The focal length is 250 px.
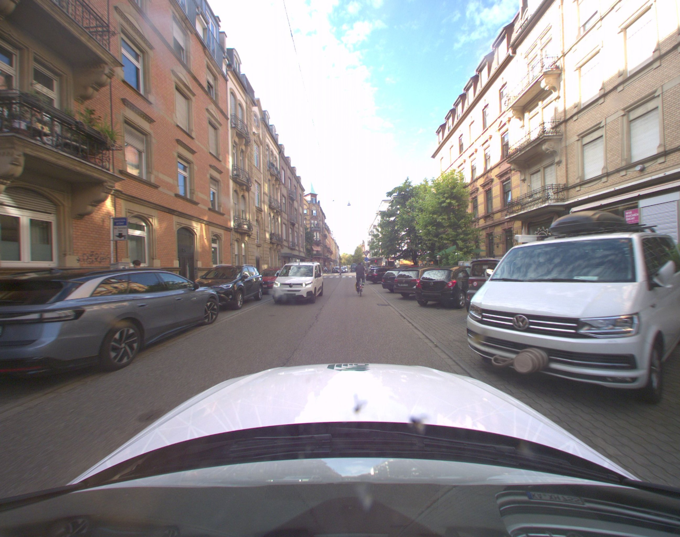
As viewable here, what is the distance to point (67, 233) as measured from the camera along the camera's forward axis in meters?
7.16

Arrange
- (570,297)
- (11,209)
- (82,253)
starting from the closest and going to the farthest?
(570,297)
(11,209)
(82,253)

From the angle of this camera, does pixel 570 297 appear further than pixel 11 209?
No

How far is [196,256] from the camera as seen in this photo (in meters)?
13.5

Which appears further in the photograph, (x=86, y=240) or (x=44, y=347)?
(x=86, y=240)

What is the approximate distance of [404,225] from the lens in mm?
26954

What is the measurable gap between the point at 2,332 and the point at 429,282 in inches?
368

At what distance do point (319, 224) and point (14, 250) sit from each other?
220 feet

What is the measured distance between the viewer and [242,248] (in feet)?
62.5

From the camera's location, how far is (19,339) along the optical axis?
3034 mm

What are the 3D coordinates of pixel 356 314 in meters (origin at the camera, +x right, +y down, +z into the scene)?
(0.40, 1.53, 8.31)

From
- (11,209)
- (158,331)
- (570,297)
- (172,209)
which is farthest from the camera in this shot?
(172,209)

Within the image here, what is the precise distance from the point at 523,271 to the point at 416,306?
5044mm

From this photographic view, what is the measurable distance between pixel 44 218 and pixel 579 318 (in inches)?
452

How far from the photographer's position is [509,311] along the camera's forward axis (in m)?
3.23

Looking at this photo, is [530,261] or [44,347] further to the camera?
[530,261]

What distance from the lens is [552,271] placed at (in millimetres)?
4599

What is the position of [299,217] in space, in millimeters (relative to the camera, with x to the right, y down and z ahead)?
(-7373, -8043, 41748)

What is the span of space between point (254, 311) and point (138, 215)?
19.5ft

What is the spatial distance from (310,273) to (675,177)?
47.1ft

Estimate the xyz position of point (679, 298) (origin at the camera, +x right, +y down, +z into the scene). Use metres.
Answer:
(5.00, 0.47, 3.80)

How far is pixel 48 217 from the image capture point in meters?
6.92

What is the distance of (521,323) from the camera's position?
10.1 feet
